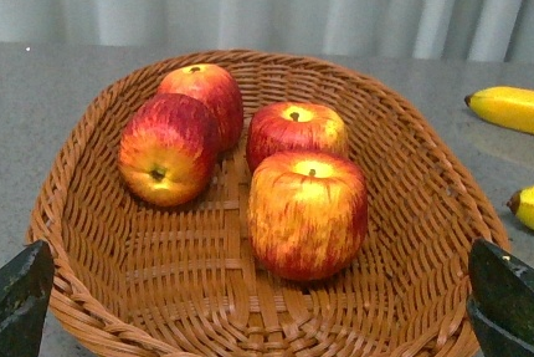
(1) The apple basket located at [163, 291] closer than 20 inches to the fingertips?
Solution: Yes.
